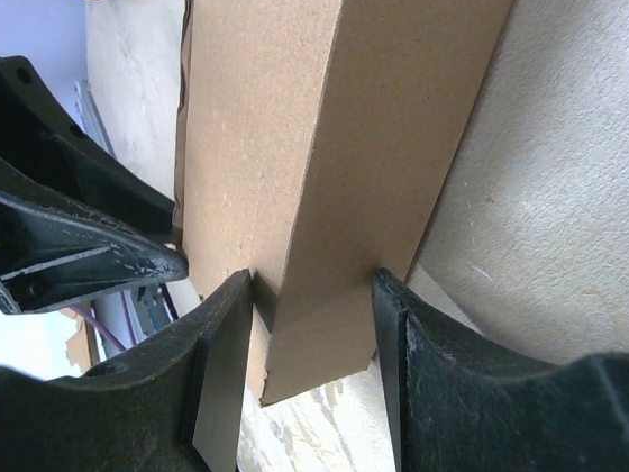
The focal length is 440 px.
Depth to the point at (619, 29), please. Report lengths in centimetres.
9.4 cm
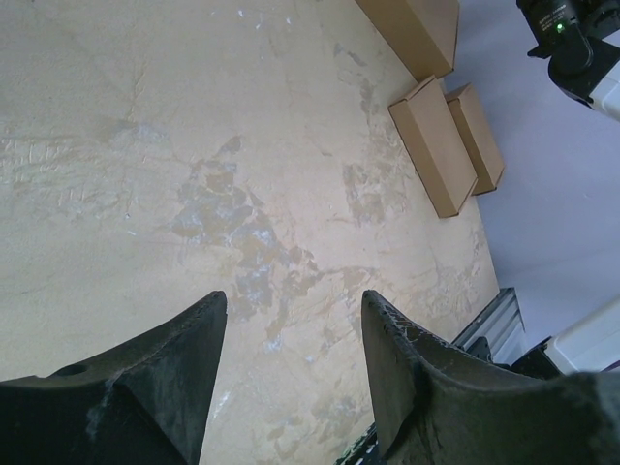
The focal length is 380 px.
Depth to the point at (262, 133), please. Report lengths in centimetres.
38.3 cm
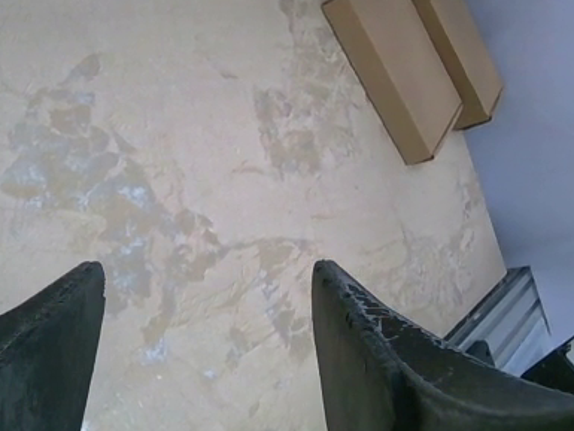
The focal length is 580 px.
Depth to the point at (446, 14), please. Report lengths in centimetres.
69.8 cm
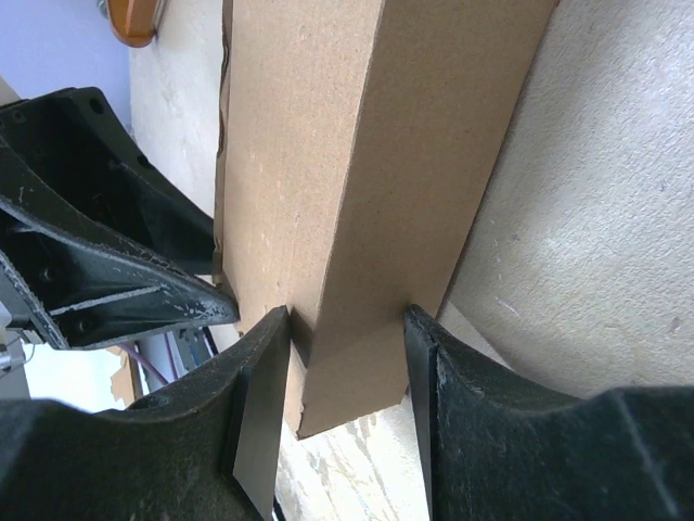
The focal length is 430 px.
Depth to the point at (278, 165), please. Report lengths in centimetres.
13.6 cm
